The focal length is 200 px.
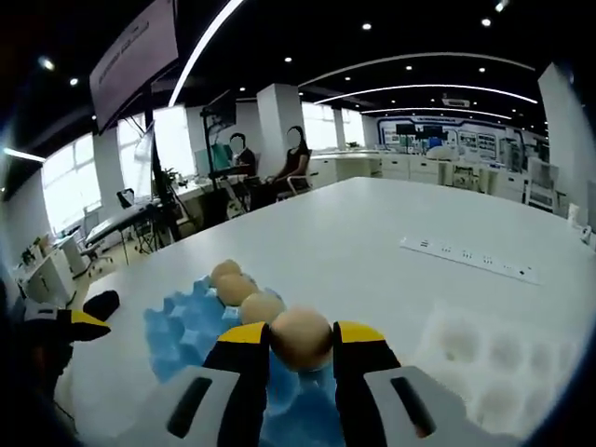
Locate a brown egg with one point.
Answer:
[300,339]

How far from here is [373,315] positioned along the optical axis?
0.621 feet

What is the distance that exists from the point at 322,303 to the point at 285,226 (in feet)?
0.878

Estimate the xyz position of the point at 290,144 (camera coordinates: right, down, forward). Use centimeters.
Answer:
(-23.9, -190.5, 405.6)

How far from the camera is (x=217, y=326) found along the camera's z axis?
0.155m

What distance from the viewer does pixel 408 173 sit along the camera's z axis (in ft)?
7.209

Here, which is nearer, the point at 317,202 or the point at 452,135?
the point at 317,202

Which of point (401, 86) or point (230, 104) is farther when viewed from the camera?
point (401, 86)

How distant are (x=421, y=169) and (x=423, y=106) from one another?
186.11 inches

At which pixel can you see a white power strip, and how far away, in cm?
[466, 256], 24.2 cm

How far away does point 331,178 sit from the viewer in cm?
311.4

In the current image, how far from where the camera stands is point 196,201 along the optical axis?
2224mm

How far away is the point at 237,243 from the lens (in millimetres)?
407

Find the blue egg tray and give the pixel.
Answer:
(177,331)

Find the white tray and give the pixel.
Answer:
[489, 368]

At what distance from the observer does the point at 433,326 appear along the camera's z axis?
0.153 metres

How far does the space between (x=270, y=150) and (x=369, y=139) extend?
354.3 cm

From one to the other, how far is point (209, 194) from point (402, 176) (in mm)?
2431

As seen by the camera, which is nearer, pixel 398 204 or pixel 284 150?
pixel 398 204

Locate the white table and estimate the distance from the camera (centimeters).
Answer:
(354, 223), 42.6 centimeters

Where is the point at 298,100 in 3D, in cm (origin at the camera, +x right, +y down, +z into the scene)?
(-5.8, -313.8, 396.9)

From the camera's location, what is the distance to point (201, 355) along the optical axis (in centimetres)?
12.4
